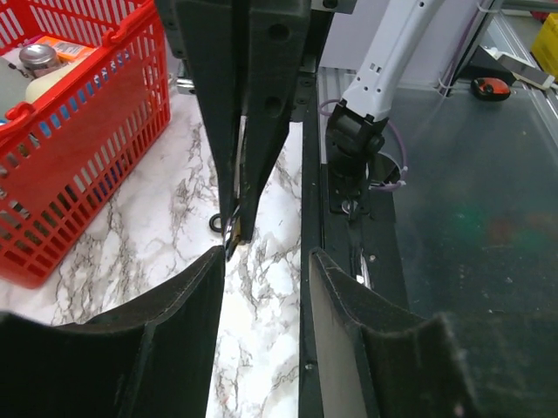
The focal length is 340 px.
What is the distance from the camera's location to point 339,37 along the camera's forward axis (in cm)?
73.8

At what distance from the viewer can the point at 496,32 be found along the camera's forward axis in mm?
960

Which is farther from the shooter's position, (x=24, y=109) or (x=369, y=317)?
(x=24, y=109)

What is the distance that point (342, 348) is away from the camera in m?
0.061

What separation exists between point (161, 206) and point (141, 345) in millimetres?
533

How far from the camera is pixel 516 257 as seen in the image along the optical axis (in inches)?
21.89

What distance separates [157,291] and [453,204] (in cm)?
61.6

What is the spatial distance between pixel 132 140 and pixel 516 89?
2.856 ft

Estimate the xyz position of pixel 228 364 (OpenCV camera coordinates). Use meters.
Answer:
(-0.068, 0.196, 0.439)

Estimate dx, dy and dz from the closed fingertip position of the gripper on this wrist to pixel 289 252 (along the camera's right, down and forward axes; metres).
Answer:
(0.018, 0.043, 0.385)

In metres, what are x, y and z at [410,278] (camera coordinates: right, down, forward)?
(0.198, 0.100, 0.522)

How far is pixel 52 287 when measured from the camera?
476 millimetres

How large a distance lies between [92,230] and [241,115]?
0.463 meters

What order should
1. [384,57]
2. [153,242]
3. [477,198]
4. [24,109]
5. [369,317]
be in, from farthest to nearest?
[477,198] → [153,242] → [384,57] → [24,109] → [369,317]

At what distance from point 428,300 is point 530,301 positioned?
6.38 inches

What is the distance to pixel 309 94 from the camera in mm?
187

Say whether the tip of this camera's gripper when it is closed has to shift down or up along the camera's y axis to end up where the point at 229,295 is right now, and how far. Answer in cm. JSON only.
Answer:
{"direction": "down", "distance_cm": 10.0}

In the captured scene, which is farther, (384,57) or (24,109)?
(384,57)

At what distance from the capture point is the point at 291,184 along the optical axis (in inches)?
24.00

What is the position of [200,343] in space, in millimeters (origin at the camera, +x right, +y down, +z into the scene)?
(-23, 38, 99)

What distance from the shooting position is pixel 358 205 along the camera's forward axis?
585mm

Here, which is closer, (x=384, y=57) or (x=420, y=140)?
(x=384, y=57)

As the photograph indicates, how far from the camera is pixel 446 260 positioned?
543 mm

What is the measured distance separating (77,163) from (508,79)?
91.3cm

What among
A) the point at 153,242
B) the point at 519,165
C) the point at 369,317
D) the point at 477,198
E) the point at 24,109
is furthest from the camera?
the point at 519,165

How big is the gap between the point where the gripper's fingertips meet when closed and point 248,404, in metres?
0.345

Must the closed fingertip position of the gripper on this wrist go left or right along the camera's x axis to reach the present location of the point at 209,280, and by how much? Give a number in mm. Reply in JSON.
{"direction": "left", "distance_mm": 17}
